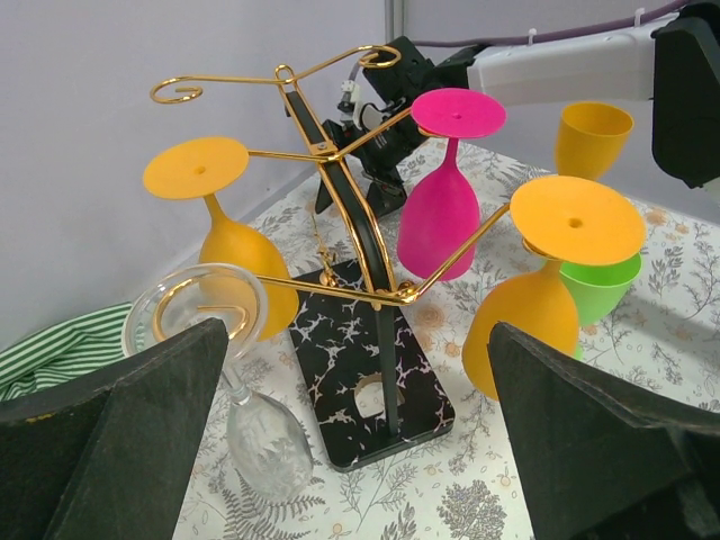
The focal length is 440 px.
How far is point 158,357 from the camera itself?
10.6cm

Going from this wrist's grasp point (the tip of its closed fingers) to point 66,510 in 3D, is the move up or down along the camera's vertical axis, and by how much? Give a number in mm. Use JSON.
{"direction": "down", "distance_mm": 20}

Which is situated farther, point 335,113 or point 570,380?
point 335,113

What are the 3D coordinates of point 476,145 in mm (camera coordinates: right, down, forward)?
(225, -259, 864)

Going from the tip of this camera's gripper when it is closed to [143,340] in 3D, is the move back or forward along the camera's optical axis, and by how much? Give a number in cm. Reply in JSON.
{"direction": "forward", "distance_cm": 5.9}

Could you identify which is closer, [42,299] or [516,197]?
[516,197]

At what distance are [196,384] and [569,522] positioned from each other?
100 mm

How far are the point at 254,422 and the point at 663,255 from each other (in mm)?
597

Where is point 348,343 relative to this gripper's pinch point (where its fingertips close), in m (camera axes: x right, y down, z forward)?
(-0.014, 0.062, 0.374)

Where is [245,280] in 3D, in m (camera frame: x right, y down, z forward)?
(-0.060, 0.002, 0.223)

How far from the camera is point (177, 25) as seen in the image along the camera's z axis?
514 mm

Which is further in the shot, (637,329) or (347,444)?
(637,329)

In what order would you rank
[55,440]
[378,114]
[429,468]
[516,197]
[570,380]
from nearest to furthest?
[55,440]
[570,380]
[516,197]
[429,468]
[378,114]

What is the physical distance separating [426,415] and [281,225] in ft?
1.263

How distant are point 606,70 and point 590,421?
15.43 inches

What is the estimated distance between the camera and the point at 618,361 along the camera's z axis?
0.505 m

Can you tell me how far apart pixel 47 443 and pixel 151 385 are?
3.2 cm

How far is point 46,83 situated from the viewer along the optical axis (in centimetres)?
43.6

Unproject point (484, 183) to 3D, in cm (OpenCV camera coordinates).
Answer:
(20.4, -15.5, 73.5)

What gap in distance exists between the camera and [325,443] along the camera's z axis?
0.448 m

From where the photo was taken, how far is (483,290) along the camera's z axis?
58.6 centimetres

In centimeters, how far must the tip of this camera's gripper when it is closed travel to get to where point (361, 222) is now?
13.8

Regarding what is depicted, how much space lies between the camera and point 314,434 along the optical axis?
0.473 meters

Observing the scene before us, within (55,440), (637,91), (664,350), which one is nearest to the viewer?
(55,440)

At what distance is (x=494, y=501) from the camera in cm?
41.9

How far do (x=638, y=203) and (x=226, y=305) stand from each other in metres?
0.690

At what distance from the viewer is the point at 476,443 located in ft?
1.494
